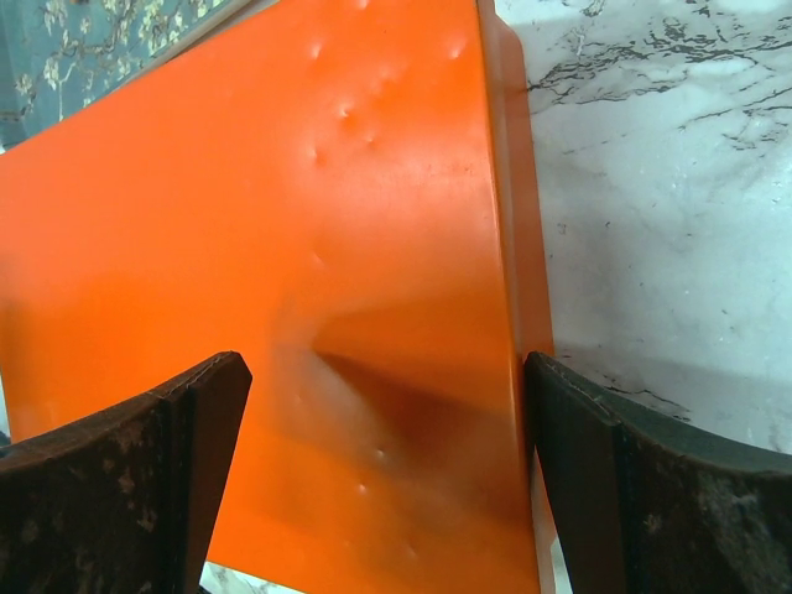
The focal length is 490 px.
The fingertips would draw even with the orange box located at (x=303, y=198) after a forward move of 44 mm.
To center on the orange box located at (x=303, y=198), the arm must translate left.
